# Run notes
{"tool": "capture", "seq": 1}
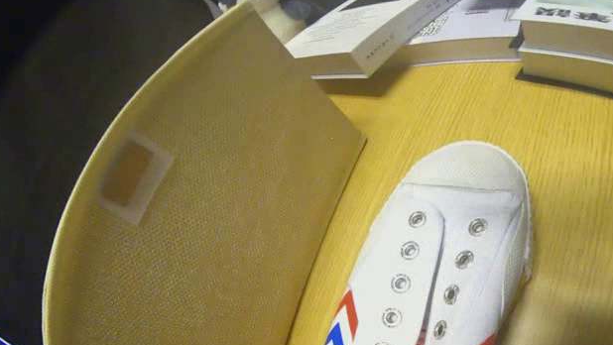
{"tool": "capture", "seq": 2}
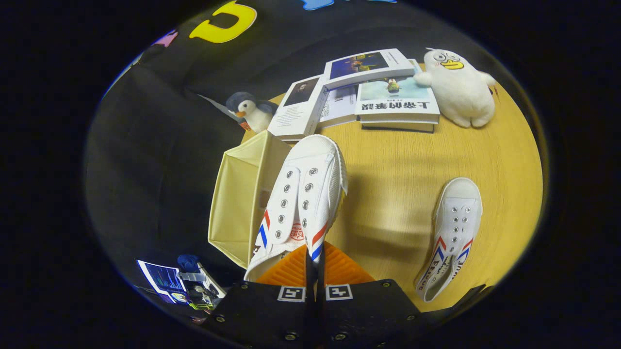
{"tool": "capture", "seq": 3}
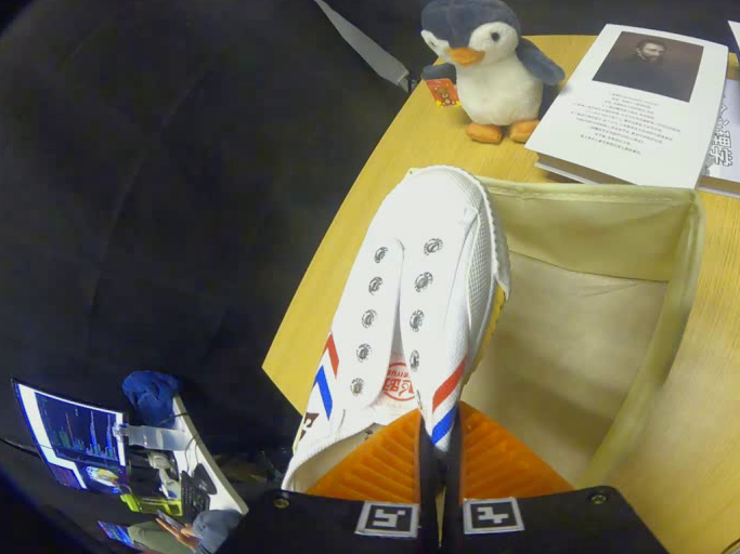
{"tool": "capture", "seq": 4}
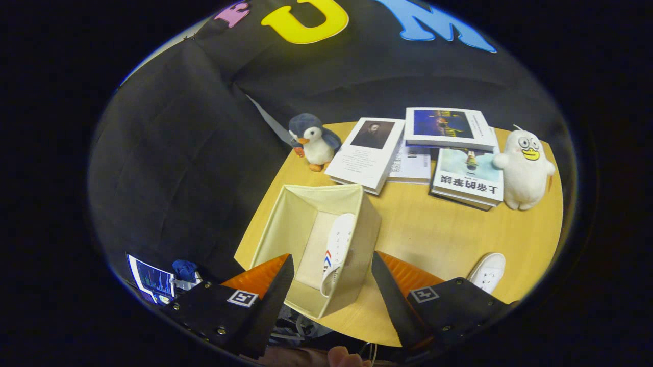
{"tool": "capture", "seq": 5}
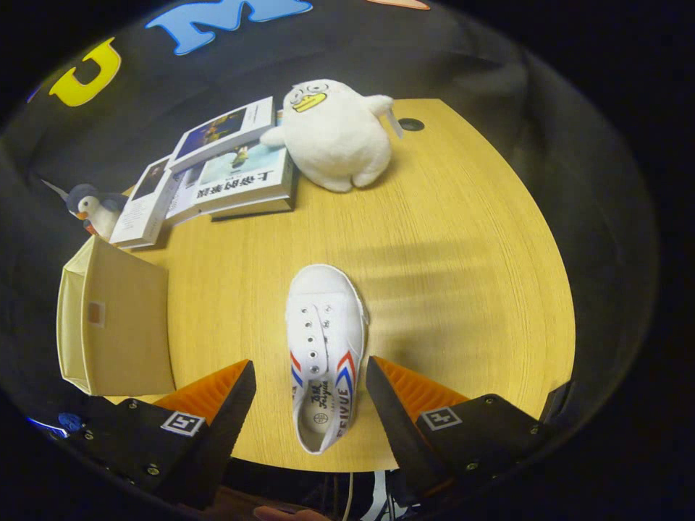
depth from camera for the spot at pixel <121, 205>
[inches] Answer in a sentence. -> Measured from the camera, the spot at pixel <121, 205> is 14.6 inches away.
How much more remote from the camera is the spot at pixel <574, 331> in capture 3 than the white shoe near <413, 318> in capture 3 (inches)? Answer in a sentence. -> How much farther the spot at pixel <574, 331> in capture 3 is than the white shoe near <413, 318> in capture 3 from the camera: 5.6 inches.
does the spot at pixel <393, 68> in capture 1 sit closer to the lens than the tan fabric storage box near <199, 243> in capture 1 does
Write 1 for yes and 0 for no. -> 0
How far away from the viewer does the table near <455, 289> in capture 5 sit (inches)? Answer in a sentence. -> The distance from the camera to the table near <455, 289> in capture 5 is 10.1 inches.
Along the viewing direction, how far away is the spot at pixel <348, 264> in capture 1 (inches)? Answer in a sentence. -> The spot at pixel <348, 264> in capture 1 sits 8.3 inches from the camera.
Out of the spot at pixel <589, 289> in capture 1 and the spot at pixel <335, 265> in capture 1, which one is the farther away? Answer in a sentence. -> Out of the spot at pixel <589, 289> in capture 1 and the spot at pixel <335, 265> in capture 1, the one further from the camera is the spot at pixel <335, 265> in capture 1.
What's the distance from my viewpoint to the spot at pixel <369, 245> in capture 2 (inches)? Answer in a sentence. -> From where the picture was taken, the spot at pixel <369, 245> in capture 2 is about 10.0 inches away.
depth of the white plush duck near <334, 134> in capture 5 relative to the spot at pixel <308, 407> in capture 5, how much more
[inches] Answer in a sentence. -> Along the optical axis, the white plush duck near <334, 134> in capture 5 is offset behind the spot at pixel <308, 407> in capture 5 by 2.0 inches.
